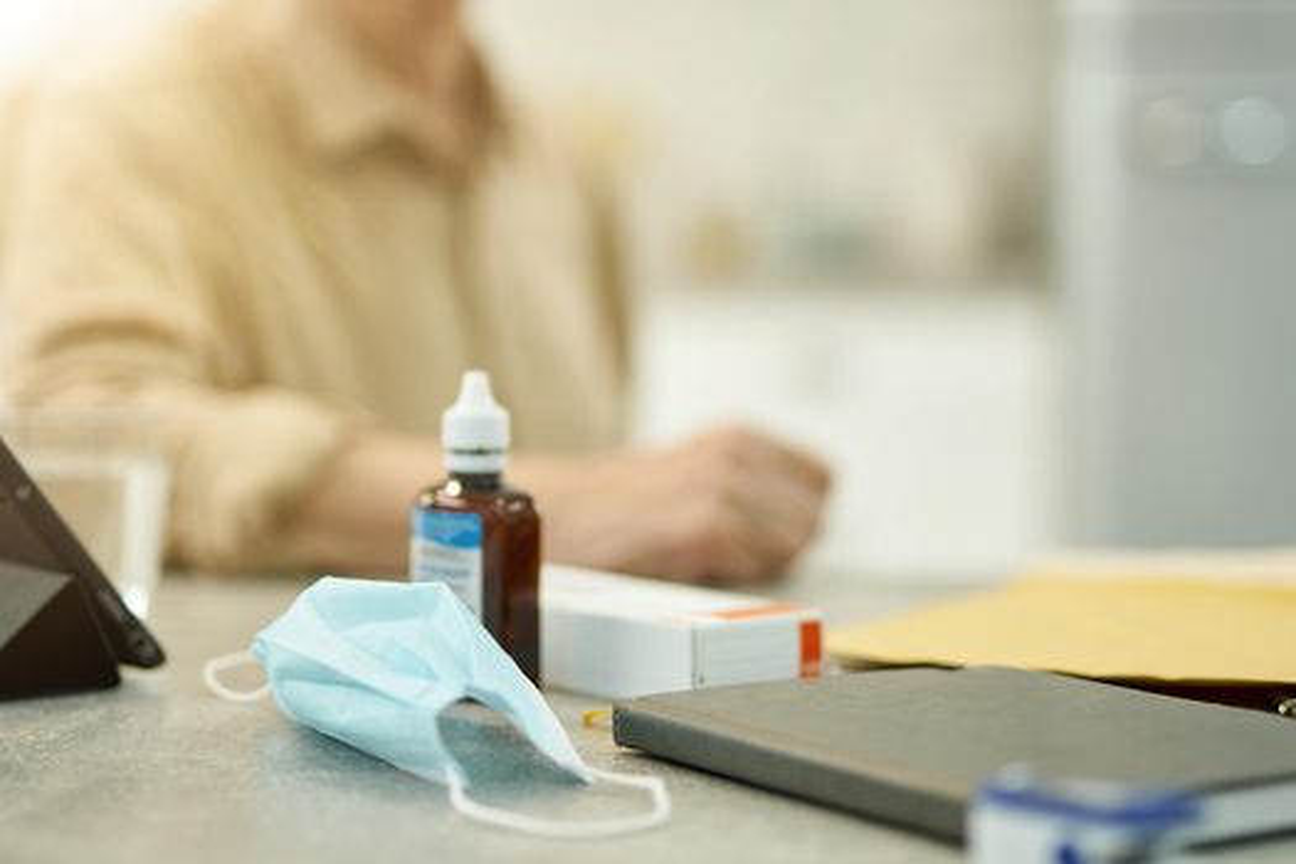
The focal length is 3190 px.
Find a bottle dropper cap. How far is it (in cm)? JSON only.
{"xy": [475, 428], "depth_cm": 105.2}
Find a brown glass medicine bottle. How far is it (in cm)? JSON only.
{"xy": [482, 529], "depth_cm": 104.7}
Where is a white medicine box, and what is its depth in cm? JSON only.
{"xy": [667, 635], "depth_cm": 104.9}
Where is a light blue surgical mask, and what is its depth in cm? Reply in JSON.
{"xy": [406, 687], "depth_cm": 93.5}
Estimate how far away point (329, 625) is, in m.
0.990
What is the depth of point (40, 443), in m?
1.328
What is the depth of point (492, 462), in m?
1.056
